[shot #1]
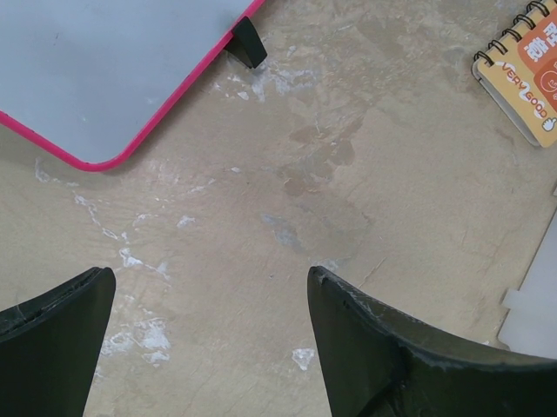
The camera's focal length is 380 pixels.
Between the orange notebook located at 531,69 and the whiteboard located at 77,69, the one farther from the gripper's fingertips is the orange notebook.
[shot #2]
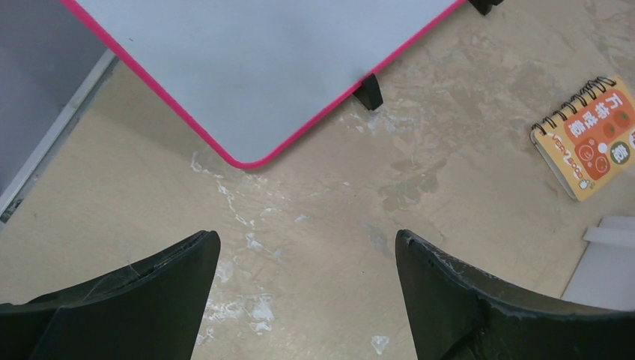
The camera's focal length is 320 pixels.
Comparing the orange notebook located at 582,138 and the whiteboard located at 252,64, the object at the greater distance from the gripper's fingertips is the orange notebook.
